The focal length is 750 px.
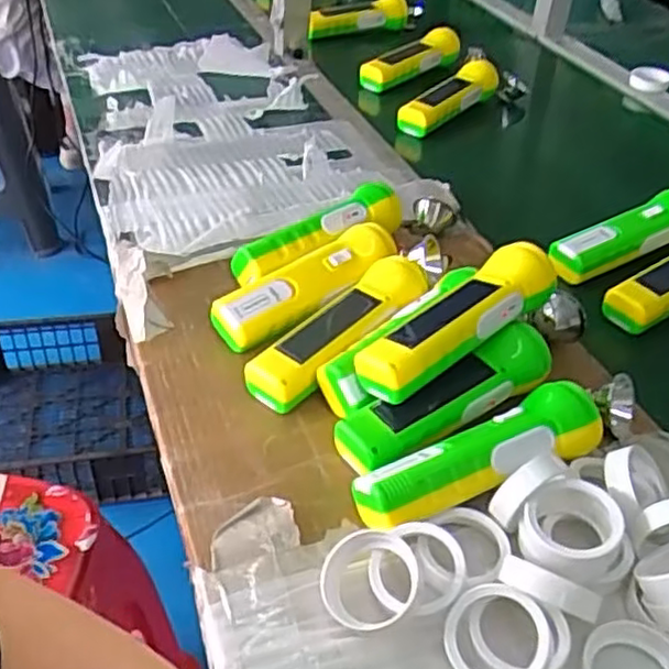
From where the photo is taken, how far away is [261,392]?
1.678 ft

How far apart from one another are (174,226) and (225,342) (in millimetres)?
170

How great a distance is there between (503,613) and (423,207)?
35.1cm

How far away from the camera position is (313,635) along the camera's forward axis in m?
0.39

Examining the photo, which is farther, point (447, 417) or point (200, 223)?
point (200, 223)

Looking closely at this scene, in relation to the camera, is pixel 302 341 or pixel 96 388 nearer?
pixel 302 341

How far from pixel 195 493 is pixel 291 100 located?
1.561ft

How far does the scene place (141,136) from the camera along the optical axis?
0.77 meters

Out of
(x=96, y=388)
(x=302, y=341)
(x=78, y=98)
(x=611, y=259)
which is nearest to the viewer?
(x=302, y=341)

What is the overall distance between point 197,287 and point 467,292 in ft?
0.74

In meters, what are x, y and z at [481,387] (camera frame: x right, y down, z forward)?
(0.094, 0.034, 0.481)

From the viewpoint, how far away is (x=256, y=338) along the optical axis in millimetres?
543

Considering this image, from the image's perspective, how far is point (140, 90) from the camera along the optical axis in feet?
2.66

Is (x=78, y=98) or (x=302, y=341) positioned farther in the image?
(x=78, y=98)

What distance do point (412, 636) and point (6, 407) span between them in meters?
1.26

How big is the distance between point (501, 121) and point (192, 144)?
34.4 centimetres

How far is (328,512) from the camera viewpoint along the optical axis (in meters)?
0.45

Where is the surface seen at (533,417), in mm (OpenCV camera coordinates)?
(119, 50, 452)

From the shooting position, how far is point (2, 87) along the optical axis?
1358 mm

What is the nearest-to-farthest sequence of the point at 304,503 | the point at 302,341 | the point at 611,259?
1. the point at 304,503
2. the point at 302,341
3. the point at 611,259

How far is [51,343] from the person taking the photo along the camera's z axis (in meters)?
1.48

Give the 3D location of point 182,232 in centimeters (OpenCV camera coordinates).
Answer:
(-13.5, -9.0, 66.5)

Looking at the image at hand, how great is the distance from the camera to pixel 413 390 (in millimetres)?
465
